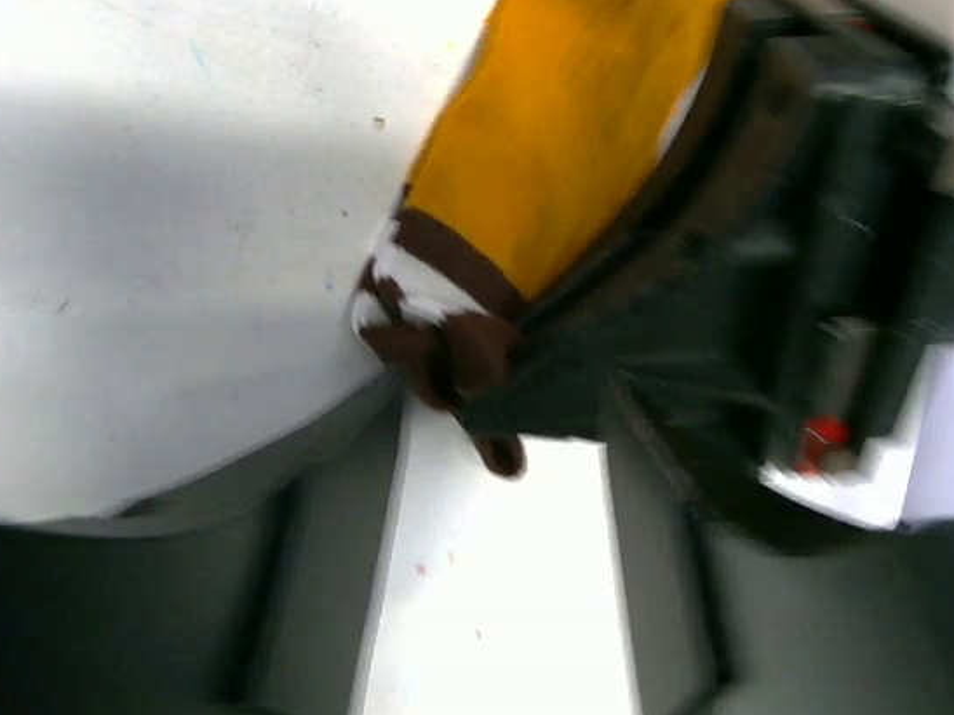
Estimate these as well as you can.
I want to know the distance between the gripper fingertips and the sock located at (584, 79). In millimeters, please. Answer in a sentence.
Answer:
The sock located at (584, 79) is 100 millimeters away.
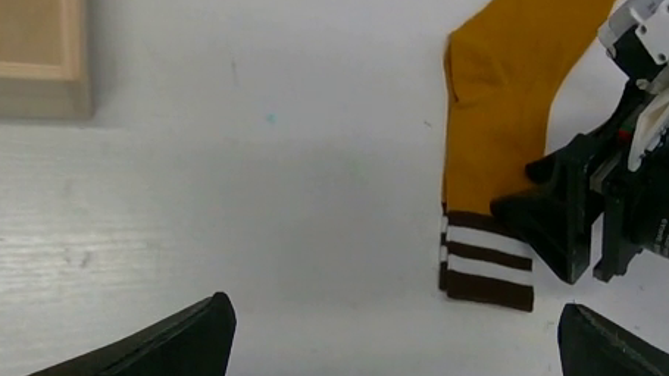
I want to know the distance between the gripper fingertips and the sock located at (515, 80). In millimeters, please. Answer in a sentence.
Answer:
The sock located at (515, 80) is 310 millimeters away.
